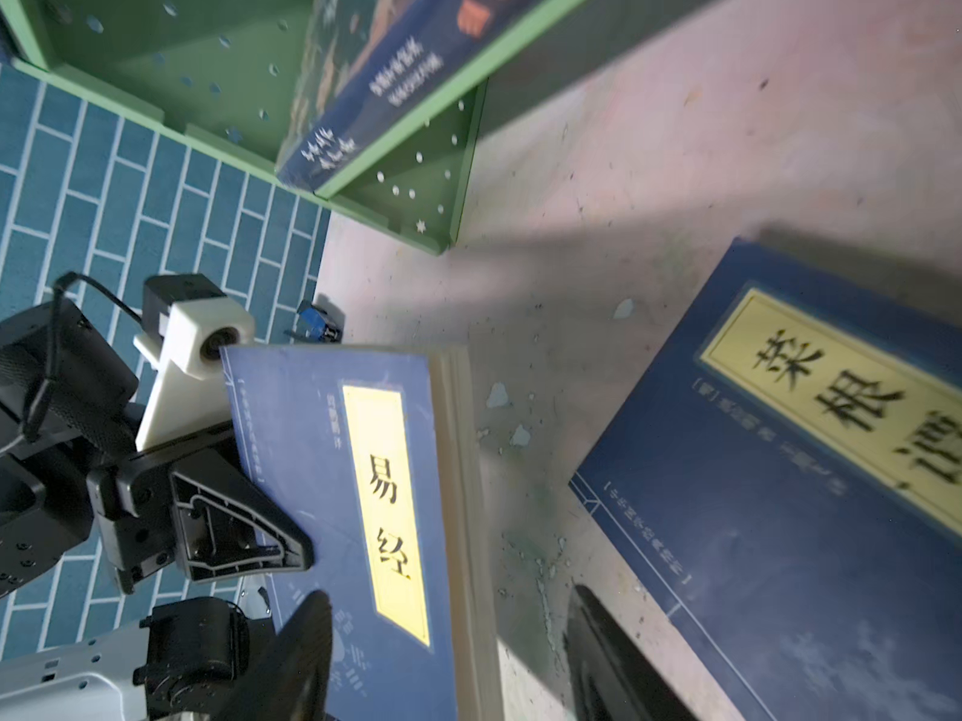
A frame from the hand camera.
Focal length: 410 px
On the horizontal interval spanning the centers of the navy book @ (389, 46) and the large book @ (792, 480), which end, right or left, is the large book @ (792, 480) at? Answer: right
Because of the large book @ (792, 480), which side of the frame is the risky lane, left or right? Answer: right
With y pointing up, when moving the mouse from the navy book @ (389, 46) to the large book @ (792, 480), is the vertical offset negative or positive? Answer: negative
